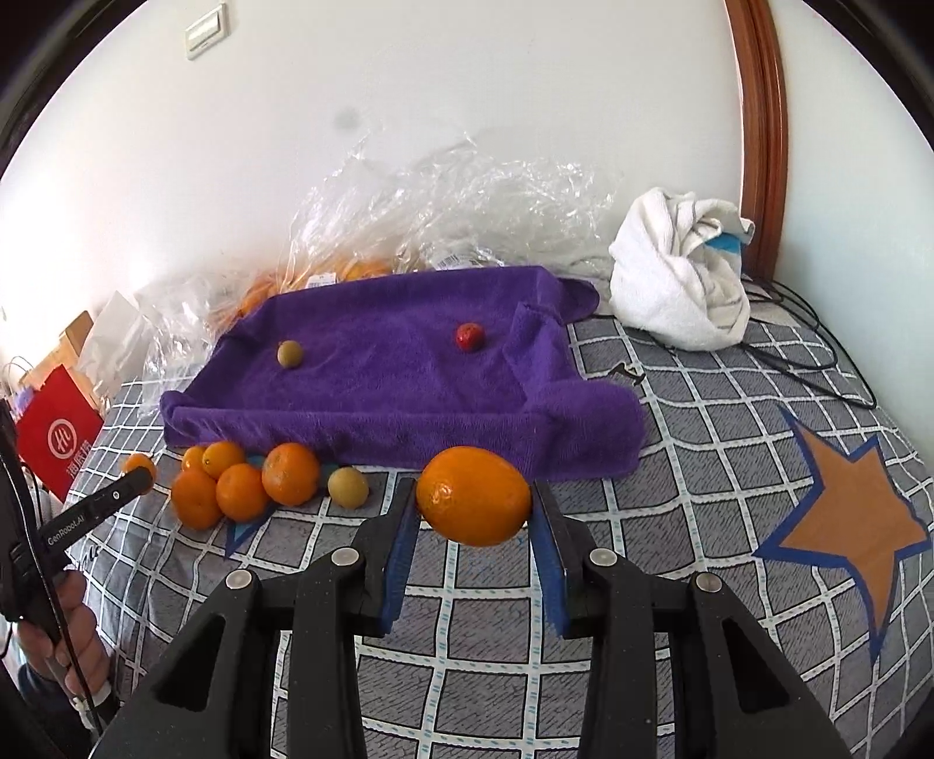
(1) To remove the part of the white cloth seen at (676,288) from the shot by discarding one half, right or left, which half goes?
Solution: Right
(2) Cropping in from just one edge, from which edge, top or bottom, would the larger orange seen at (471,494) survive longer than the small red fruit seen at (468,336)?
Solution: Top
(3) If a cord tied at the lens exactly reached the small red fruit seen at (468,336), would it be too short for the larger orange seen at (471,494)?
Solution: No
